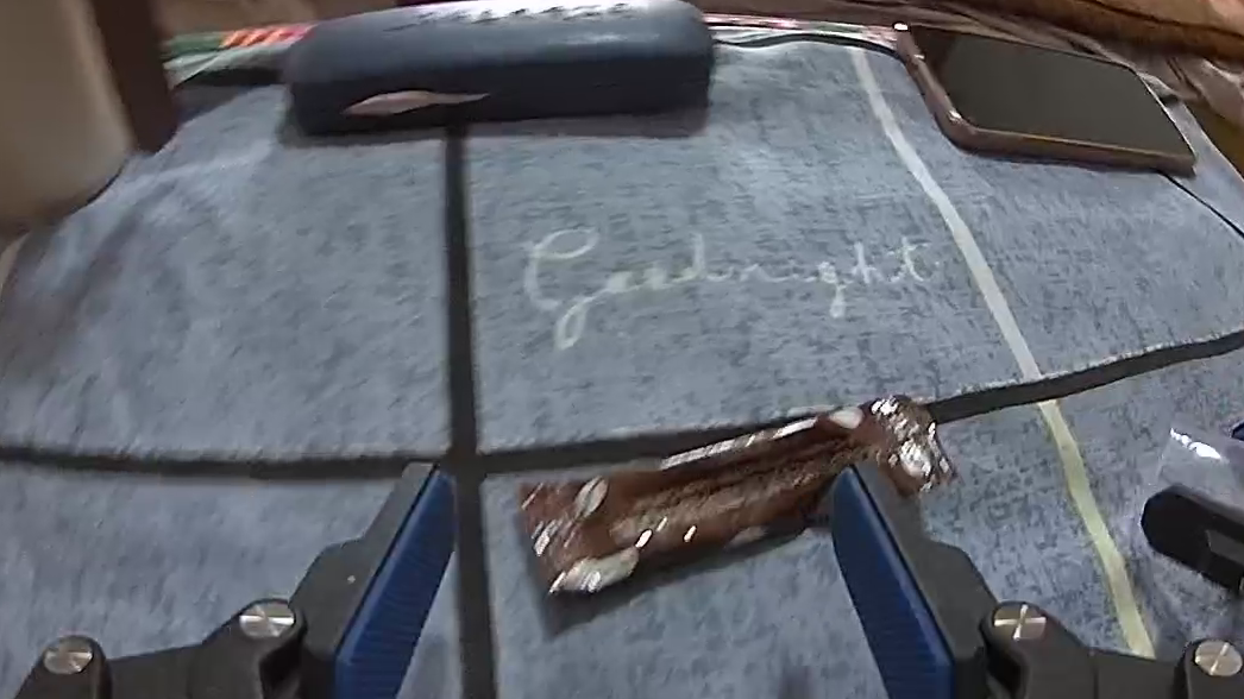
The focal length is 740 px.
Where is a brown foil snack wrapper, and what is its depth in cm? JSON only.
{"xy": [733, 502], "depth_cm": 14.6}
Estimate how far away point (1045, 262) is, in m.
0.215
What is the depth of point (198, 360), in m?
0.159
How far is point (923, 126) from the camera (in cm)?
26.0
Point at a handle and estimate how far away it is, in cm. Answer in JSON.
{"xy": [120, 2], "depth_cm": 14.8}
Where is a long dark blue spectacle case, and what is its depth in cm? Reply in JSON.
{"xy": [500, 61], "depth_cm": 22.1}
